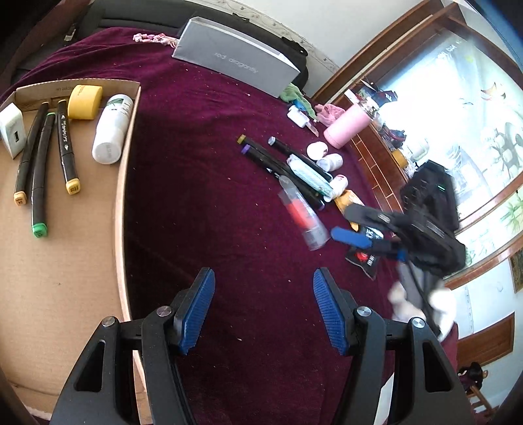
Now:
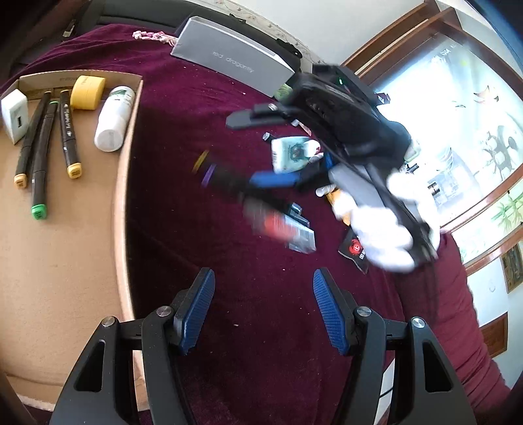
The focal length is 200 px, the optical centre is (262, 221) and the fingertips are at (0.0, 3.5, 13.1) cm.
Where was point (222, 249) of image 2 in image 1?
[225, 260]
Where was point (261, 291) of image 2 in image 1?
[265, 303]
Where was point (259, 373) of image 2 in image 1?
[262, 384]
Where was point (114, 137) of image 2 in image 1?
[111, 150]
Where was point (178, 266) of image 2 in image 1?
[181, 281]
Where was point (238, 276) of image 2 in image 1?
[241, 288]
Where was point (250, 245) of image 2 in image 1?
[254, 257]
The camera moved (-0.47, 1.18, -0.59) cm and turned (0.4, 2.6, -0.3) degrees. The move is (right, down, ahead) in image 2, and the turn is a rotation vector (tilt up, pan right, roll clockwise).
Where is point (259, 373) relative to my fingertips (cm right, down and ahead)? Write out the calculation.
Match in image 1: (262, 384)
Lens distortion: too large to triangulate
Depth ≈ 13.4 cm
Right of the camera ≈ -0.3 cm
Down from the camera ≈ 12.9 cm
Offset = (right, down, depth) - fingertips = (-0.3, 12.9, 13.4) - (0.0, 3.5, 13.1) = (-0.3, 9.4, 0.3) cm
Between the fingers? no
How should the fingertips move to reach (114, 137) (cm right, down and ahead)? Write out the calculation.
Match in image 1: (111, 150)
Lens distortion: too large to triangulate
Depth ≈ 12.7 cm
Right of the camera ≈ -12.9 cm
Down from the camera ≈ -7.3 cm
Offset = (right, down, depth) - fingertips = (-12.9, -7.3, 12.7) - (0.0, 3.5, 13.1) = (-12.9, -10.8, -0.4) cm
Between the fingers? no
